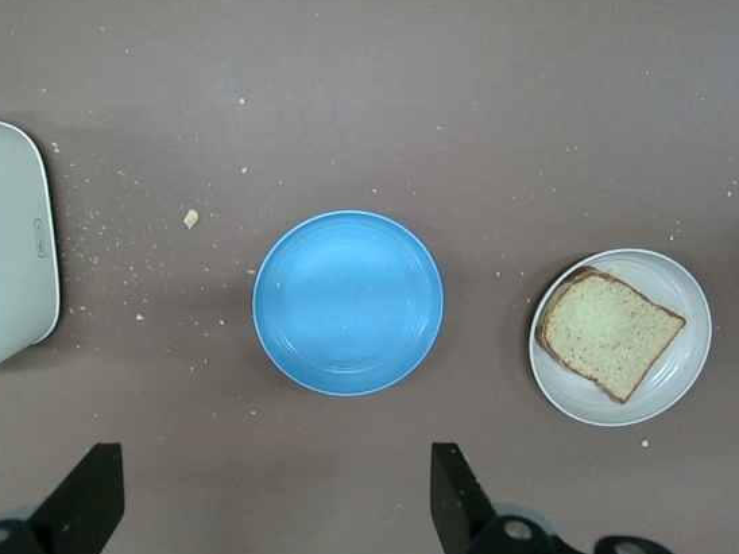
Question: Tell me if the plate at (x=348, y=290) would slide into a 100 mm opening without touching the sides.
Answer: no

